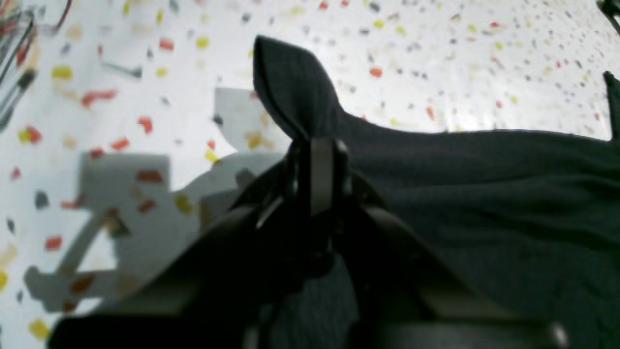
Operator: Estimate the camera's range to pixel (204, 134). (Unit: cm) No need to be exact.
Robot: I'd say 18cm.
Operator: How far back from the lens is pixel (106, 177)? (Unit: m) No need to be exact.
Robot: Roughly 0.16m.
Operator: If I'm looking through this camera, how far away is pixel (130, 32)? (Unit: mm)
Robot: Roughly 197mm.
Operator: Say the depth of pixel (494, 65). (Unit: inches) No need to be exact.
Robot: 11in.
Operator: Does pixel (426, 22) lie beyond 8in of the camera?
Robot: yes
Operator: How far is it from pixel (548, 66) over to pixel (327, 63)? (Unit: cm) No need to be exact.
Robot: approx 29cm
